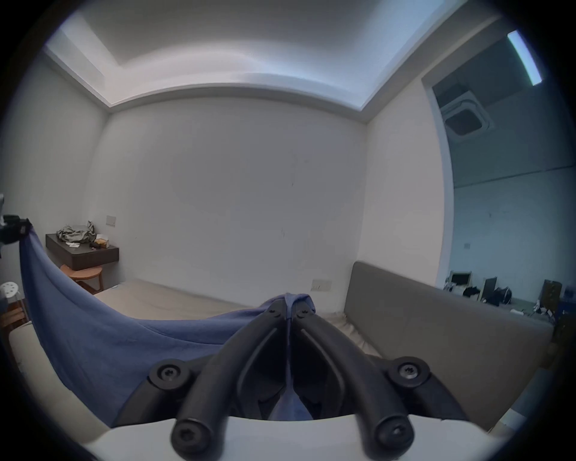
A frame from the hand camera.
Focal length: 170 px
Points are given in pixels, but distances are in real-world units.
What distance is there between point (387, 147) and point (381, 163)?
0.15m
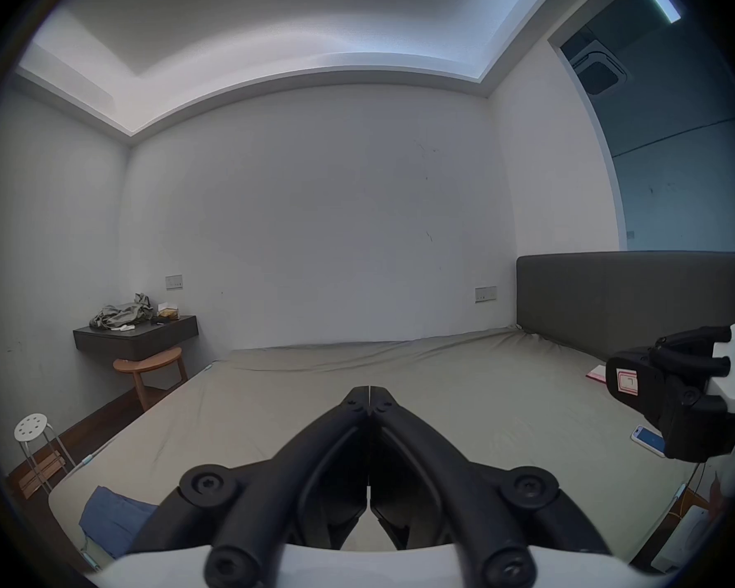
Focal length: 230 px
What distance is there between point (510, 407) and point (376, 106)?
1.87m
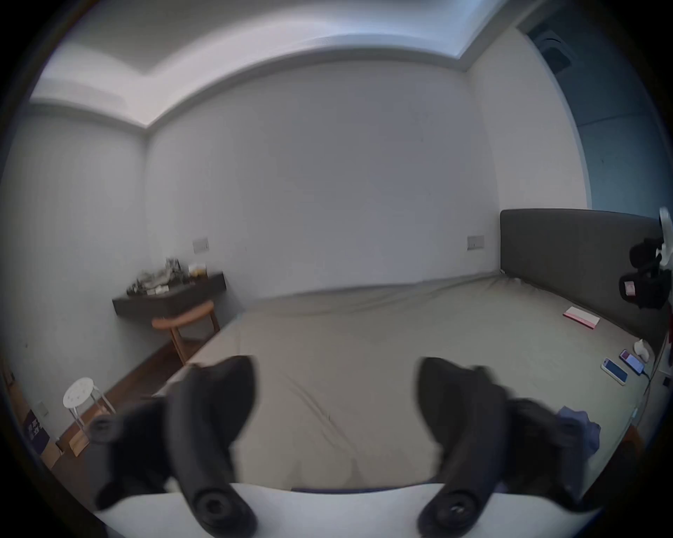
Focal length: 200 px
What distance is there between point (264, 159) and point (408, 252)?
1.24m
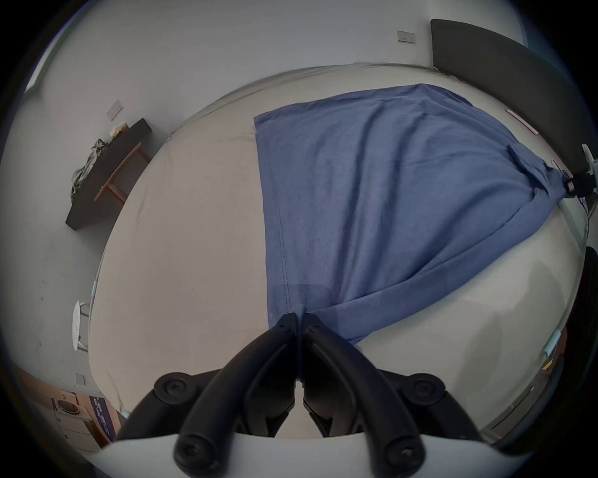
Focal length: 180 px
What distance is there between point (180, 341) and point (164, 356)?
0.04m
